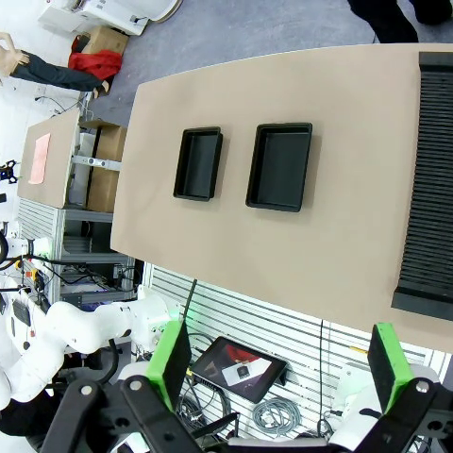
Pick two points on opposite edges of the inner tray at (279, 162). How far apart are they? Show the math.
Real span ≈ 12.5 cm
Opposite edges: (252, 161), (306, 168)
Span in pixels = √((306 - 252)² + (168 - 161)²) = 54 px
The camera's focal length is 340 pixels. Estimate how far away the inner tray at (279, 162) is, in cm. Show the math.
Depth = focal length · real span / span in pixels = 340 · 12.5 / 54 = 78.7 cm
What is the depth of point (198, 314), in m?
1.048
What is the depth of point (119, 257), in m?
2.110
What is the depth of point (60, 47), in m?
2.674
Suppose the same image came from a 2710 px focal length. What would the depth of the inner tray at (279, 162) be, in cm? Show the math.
Depth = focal length · real span / span in pixels = 2710 · 12.5 / 54 = 627.3 cm
